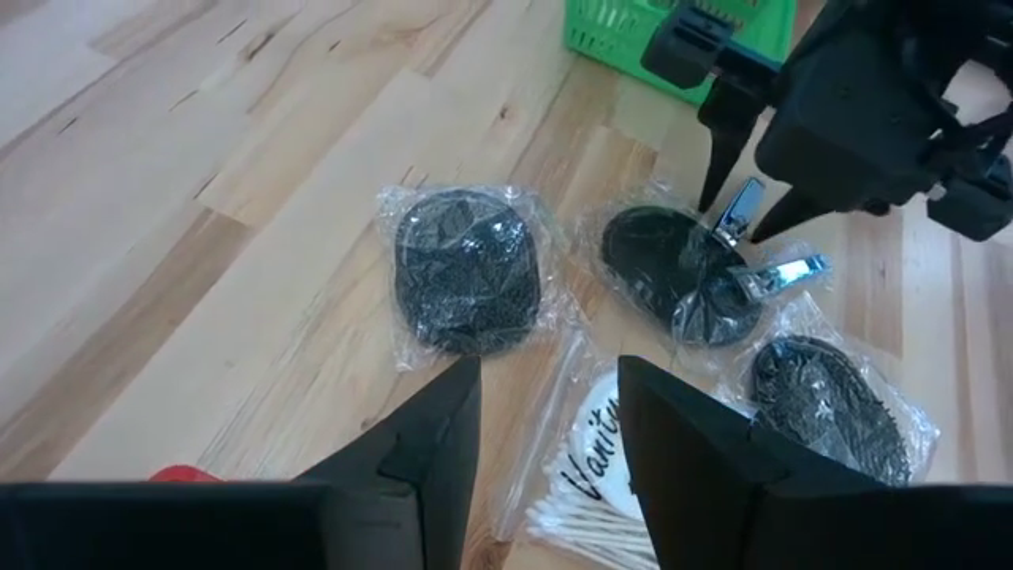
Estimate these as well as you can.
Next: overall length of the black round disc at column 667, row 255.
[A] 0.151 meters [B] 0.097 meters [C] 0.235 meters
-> [B] 0.097 meters
